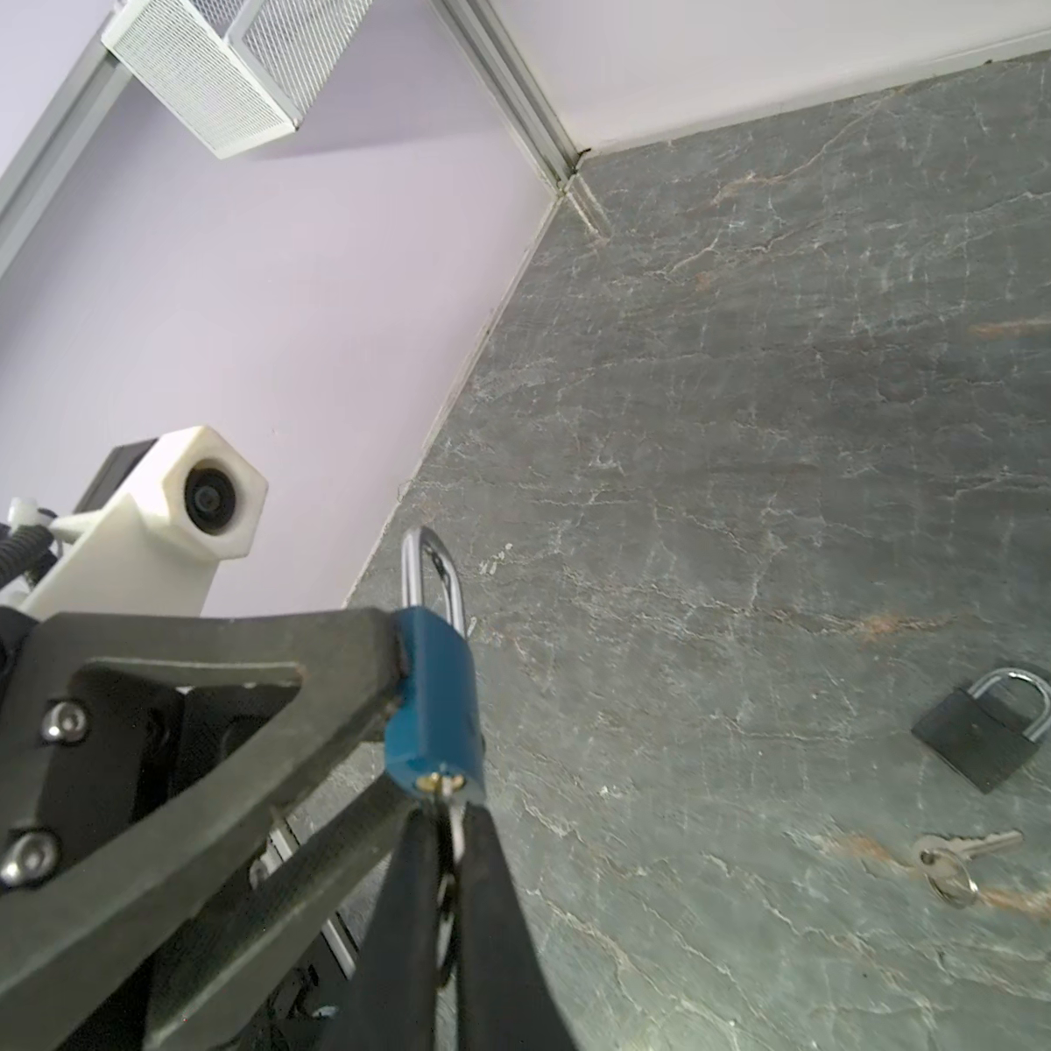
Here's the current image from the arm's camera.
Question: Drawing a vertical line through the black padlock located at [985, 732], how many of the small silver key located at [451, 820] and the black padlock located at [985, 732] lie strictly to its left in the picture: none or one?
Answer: one

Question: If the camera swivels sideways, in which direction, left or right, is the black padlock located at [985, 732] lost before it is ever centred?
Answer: left

